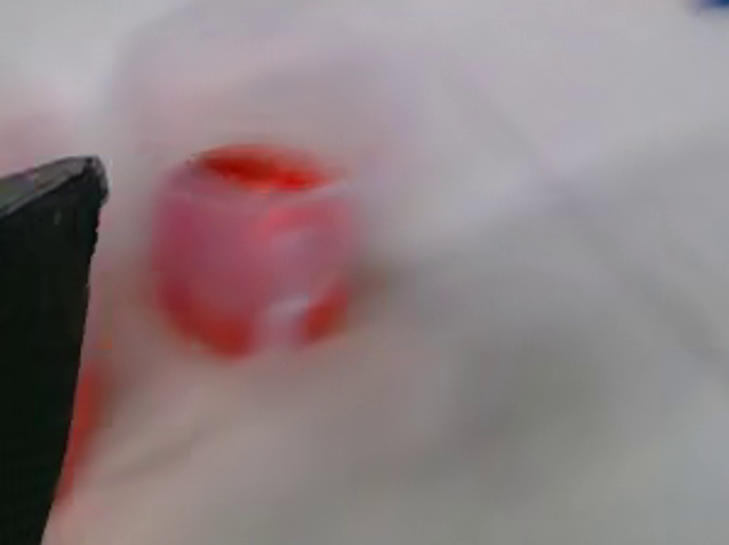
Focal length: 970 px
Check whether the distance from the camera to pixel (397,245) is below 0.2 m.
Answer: nope
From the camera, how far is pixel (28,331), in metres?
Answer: 0.078
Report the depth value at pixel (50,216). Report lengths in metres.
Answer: 0.083
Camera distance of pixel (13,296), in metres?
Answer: 0.075
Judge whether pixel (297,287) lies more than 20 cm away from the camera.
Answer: yep
